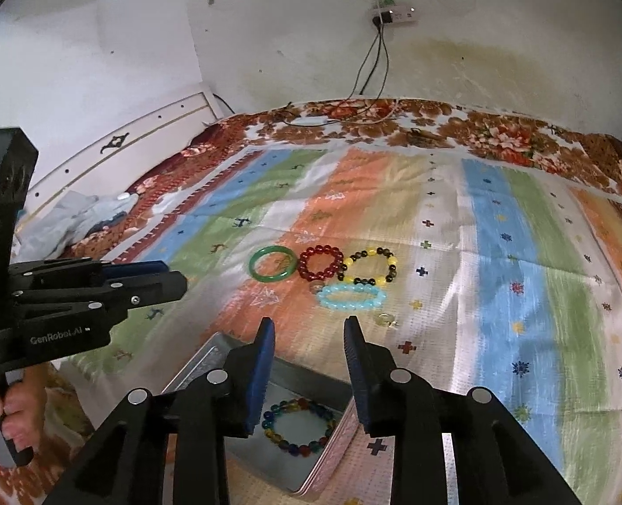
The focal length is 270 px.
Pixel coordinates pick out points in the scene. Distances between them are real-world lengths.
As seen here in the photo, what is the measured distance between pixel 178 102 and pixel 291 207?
38.85 inches

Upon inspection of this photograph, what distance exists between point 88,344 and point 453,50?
1.156 meters

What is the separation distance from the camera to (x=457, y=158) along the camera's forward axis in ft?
1.984

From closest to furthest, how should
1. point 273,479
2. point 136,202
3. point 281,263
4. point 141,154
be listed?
point 273,479 → point 281,263 → point 136,202 → point 141,154

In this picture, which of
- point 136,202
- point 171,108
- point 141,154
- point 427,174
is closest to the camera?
point 427,174

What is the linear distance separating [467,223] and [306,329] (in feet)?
1.020

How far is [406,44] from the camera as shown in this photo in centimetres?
73.6

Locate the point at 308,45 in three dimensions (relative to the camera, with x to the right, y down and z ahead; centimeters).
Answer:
(-1.2, -86.0, 87.5)

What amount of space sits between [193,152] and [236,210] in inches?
23.11

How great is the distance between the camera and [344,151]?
705mm

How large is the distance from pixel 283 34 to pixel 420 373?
1250 mm

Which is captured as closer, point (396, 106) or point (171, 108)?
point (396, 106)

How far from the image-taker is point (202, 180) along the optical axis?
0.733 metres

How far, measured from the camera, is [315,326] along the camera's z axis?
299 mm

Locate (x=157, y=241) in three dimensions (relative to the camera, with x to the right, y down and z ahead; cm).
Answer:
(-32.6, -2.6, 51.0)

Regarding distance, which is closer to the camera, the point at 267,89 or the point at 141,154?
the point at 141,154

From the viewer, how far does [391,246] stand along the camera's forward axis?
38.4 centimetres

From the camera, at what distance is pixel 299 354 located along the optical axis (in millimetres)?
273

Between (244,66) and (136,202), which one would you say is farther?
(244,66)

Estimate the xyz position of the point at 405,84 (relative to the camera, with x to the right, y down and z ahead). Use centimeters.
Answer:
(36.2, -65.4, 85.3)

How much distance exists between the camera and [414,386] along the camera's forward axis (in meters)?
0.071

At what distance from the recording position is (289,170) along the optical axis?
0.659 meters

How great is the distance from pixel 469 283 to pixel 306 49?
3.569 ft
